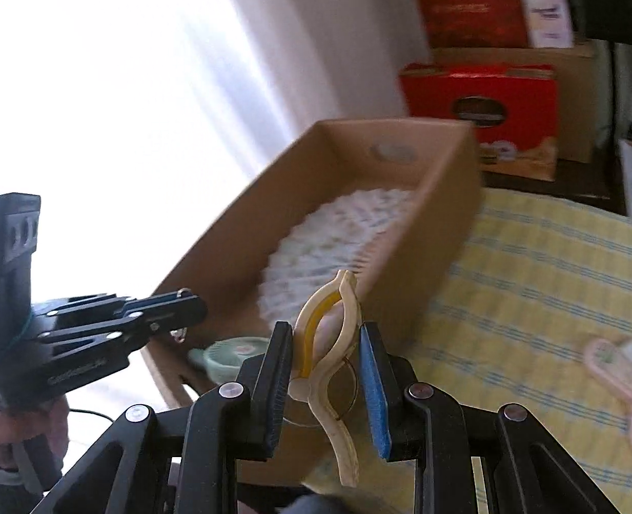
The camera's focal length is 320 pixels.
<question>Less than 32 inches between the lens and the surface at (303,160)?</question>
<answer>Yes.</answer>
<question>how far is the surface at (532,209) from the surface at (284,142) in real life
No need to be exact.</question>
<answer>In the real scene, the surface at (284,142) and the surface at (532,209) are separated by 14 inches, point to point.</answer>
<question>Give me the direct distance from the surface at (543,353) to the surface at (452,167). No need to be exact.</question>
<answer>Measured in 3D, the distance from the surface at (543,353) to the surface at (452,167) is 8 inches.</answer>
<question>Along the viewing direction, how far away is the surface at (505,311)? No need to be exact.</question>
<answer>Looking through the camera, the surface at (505,311) is about 10 inches away.</answer>
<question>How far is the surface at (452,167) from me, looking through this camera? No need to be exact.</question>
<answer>In this image, the depth of the surface at (452,167) is roughly 10 inches.</answer>
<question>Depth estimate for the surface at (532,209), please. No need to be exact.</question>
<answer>The surface at (532,209) sits 12 inches from the camera.</answer>
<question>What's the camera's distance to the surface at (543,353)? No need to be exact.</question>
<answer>Seen from the camera, the surface at (543,353) lies at a depth of 9 inches.</answer>
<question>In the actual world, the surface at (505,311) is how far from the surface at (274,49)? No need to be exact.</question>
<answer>The segment joining the surface at (505,311) and the surface at (274,49) has a length of 16 inches.</answer>
